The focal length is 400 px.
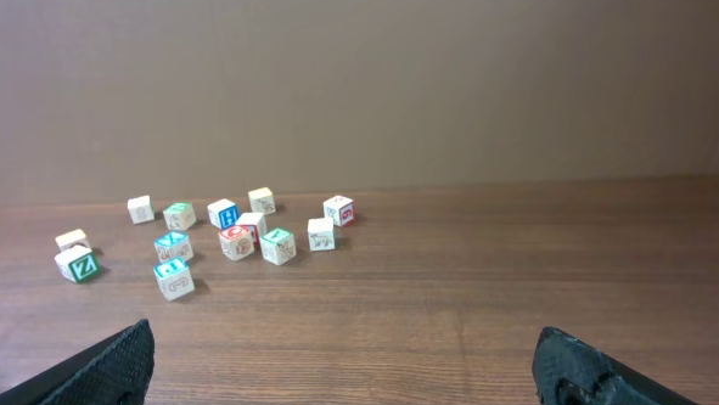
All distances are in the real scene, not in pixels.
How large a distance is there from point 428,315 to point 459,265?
0.09 meters

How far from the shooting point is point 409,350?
331 millimetres

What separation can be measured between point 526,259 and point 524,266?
0.053 ft

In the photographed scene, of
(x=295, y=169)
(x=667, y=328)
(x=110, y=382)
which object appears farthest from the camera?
(x=295, y=169)

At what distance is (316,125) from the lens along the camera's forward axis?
1.939ft

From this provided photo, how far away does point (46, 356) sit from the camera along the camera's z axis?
0.35 m

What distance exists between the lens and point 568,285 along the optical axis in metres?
0.39

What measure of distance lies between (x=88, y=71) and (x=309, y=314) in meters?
0.50

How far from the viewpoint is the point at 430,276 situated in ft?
1.38

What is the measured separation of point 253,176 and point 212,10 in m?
0.25

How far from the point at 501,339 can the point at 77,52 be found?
0.66 metres

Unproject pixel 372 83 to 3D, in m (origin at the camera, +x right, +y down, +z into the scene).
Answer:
(0.018, -0.169, 0.559)

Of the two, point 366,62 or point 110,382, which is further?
point 366,62

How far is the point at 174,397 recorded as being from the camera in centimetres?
30.1

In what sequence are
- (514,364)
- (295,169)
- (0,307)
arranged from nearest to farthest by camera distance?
(514,364), (0,307), (295,169)

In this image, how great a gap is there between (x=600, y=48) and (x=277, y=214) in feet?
1.61

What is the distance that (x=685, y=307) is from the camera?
357 mm

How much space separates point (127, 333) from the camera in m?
0.08

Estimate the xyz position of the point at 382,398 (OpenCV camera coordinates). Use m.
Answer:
(0.017, 0.145, 0.292)

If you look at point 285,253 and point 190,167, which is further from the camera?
point 190,167

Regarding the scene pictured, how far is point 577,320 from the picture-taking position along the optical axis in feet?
1.15

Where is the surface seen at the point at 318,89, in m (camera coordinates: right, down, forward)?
(-0.060, -0.163, 0.567)
